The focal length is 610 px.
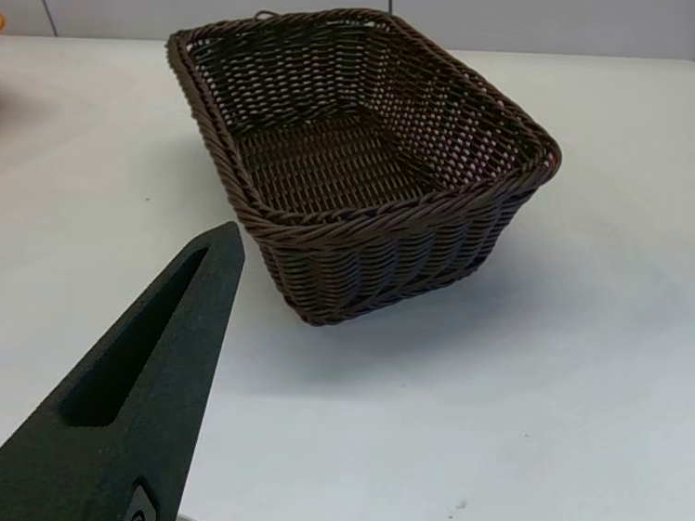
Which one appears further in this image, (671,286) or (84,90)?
(84,90)

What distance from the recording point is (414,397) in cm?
39.8

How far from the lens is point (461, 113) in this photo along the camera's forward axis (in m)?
0.525

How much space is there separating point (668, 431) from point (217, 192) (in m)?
0.423

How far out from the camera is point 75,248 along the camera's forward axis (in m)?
0.516

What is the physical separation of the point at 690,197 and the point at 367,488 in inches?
17.55

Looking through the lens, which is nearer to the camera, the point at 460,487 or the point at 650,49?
the point at 460,487

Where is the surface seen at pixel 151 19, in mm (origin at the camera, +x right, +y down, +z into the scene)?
(-269, -332, 824)

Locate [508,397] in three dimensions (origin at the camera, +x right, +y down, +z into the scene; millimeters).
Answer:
(109, 93, 398)

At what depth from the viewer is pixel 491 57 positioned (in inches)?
32.34

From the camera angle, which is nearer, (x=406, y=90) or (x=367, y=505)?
(x=367, y=505)

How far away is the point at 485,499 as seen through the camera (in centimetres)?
34.2

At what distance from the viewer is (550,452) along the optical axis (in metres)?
0.364

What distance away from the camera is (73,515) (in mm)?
69

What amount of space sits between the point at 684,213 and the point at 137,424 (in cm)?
59.5

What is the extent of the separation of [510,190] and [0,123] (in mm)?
594

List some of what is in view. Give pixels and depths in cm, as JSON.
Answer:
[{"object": "dark basket", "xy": [350, 138], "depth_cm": 63.0}]

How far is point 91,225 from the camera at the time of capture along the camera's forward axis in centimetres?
53.9
